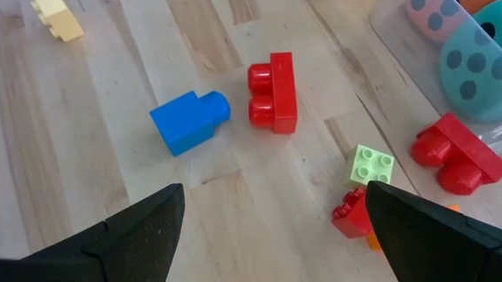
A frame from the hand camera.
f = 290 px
If a scanner read this picture from top to bottom, which of the red block at (272, 104) or the lime green block at (371, 163) would get scanned last?
the lime green block
If the red block at (272, 104) is towed to the left on screen, is it being pulled toward the lime green block at (371, 163)?
no
Panning a tight window horizontally from the blue block at (187, 117) toward the lime green block at (371, 163): is that a pan to the left or right?
right
Sweeping the red block at (272, 104) closer to the blue block at (187, 117): fingers go on which side of the red block at (272, 104), left or right, in the camera view?
right
